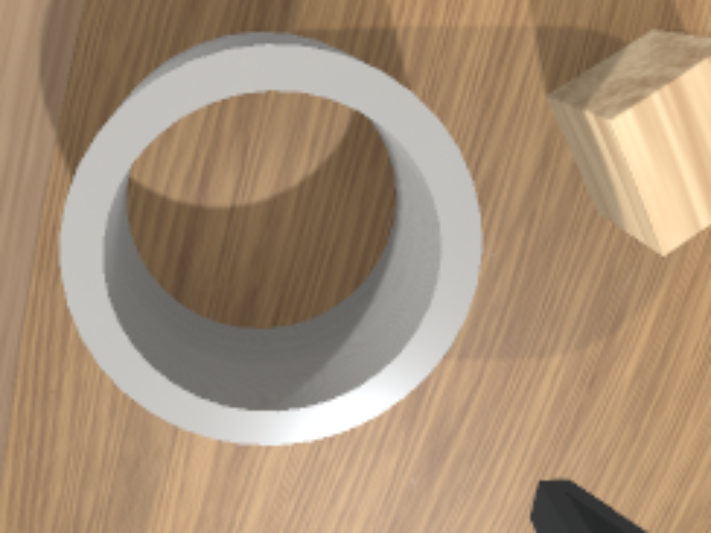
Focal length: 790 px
| the spot at (319, 179) ↔ the cube near (665, 135) distance | 9.4 centimetres |
| the spot at (126, 522) depth from viewpoint | 24.8 centimetres |
| the spot at (365, 16) depth | 20.5 centimetres |
